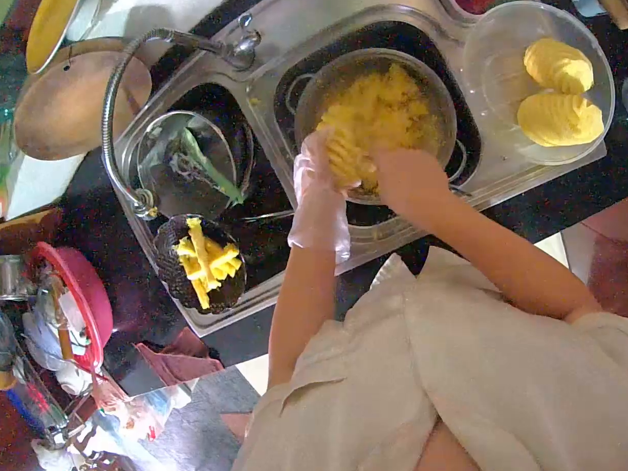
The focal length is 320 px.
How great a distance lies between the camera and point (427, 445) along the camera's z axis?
17.0 centimetres

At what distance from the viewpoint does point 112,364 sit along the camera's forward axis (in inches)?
31.79

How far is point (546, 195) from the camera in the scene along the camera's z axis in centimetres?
39.1

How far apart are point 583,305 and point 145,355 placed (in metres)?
0.953

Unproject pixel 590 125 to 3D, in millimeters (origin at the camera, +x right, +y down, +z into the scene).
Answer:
(298, -135, 236)

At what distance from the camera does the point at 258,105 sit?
487mm

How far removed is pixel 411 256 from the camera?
18.51 inches

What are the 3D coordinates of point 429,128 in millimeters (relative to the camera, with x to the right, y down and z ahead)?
(199, -195, 516)

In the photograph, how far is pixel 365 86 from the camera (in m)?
0.505

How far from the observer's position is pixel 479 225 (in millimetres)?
321

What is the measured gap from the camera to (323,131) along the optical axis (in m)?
0.416

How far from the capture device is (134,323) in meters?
0.713

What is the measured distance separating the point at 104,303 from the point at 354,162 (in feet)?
2.581

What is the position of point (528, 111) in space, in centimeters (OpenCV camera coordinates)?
(27.2, -17.4, 32.2)

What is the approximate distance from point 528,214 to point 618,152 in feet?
0.705
